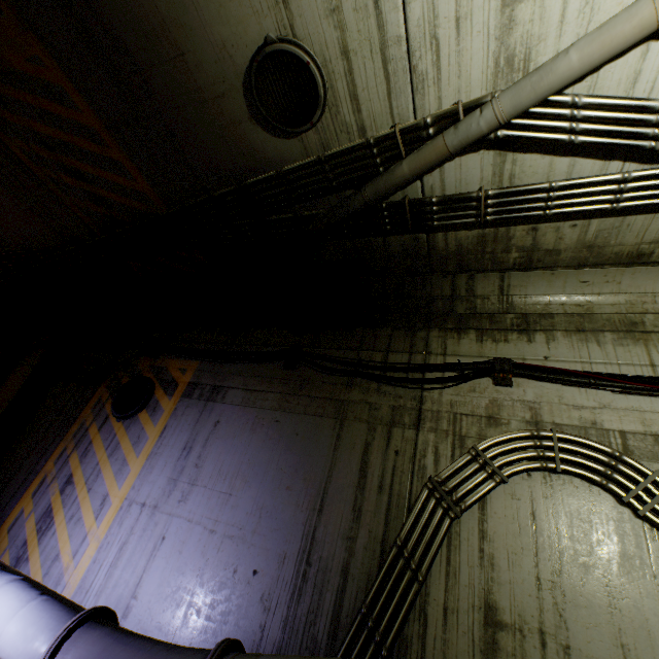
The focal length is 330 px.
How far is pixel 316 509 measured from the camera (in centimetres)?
384

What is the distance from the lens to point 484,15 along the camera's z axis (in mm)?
2641

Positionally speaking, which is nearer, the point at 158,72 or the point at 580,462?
the point at 580,462

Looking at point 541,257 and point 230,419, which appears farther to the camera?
point 230,419

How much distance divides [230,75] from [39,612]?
5.42 metres

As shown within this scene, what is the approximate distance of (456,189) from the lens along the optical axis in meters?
3.83

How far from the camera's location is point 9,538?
4895mm

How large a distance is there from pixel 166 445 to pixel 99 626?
2455 millimetres

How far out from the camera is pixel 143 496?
463 cm

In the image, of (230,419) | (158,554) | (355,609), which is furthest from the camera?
(230,419)

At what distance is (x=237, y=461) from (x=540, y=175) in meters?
5.01

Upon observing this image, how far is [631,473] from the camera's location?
122 inches

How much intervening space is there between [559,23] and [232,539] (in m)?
5.87

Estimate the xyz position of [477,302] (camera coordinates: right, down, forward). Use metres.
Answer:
(2.18, -0.40, 4.86)

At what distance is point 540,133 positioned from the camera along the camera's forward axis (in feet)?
10.1

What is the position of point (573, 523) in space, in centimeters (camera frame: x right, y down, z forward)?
(228, 182, 309)

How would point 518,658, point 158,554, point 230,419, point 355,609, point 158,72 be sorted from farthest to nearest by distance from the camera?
point 230,419
point 158,554
point 158,72
point 355,609
point 518,658

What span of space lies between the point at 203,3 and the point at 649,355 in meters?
5.88

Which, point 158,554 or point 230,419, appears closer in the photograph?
point 158,554

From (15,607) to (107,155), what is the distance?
530cm

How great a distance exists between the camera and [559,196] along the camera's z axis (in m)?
3.49

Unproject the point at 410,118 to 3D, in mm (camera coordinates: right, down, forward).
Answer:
(825, -2149, 3363)

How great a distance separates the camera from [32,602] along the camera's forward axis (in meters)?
3.00
